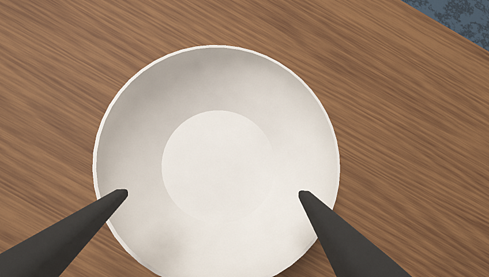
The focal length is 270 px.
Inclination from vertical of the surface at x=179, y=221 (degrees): 47°
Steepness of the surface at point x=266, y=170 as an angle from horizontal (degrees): 0°
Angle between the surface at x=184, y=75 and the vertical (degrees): 35°
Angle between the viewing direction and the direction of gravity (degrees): 17°
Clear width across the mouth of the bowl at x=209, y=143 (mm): 164 mm
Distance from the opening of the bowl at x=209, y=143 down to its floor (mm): 45 mm
